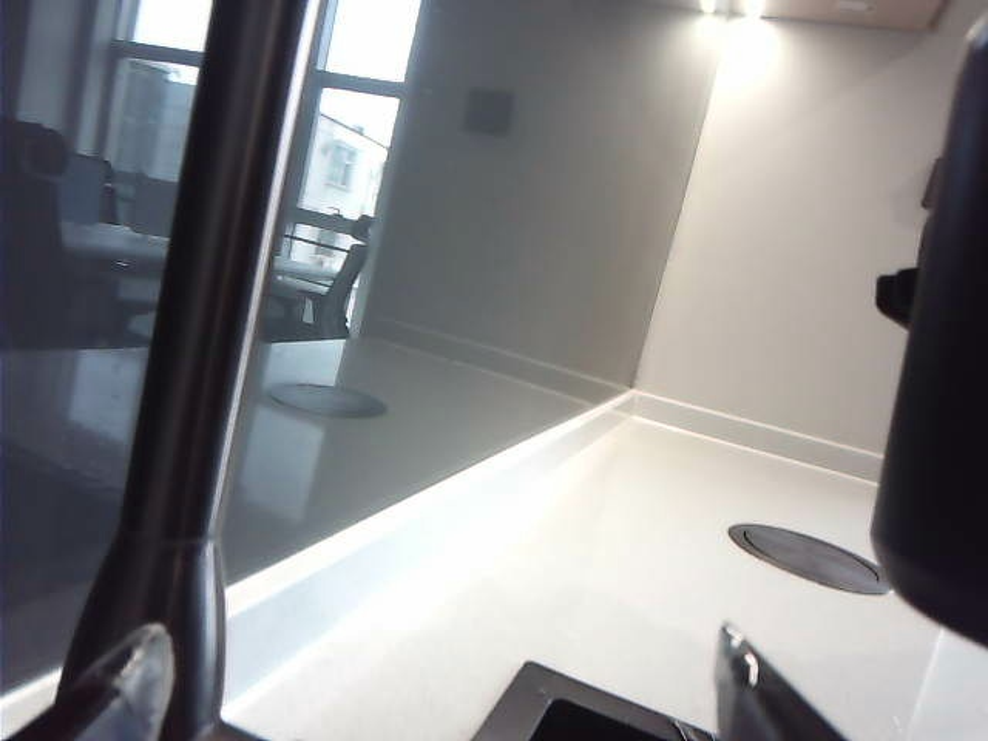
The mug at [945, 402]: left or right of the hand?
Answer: right
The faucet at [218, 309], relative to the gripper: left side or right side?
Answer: left
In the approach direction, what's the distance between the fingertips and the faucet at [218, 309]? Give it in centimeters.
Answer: 9.2 cm
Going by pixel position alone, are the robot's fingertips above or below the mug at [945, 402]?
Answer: below
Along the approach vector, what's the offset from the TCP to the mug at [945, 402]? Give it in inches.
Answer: 1.7 in
